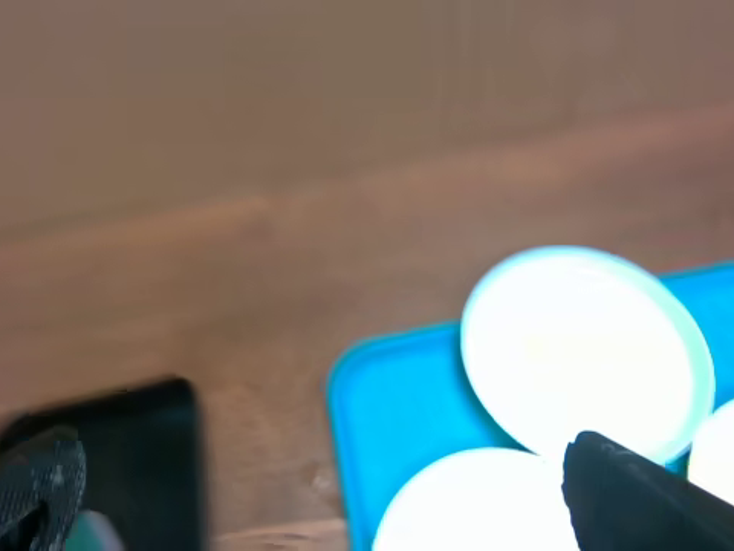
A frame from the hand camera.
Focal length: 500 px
Prompt: How far would I have to move to get from the surface at (669, 371) to the surface at (182, 410) in a straight line?
Response: approx 41.1 centimetres

Prompt: Can you tell how far the surface at (669, 371) is from the camera?
Response: Depth: 42.1 centimetres.

Prompt: The surface at (537, 374) is how far from the camera?
Response: 43.1 centimetres.

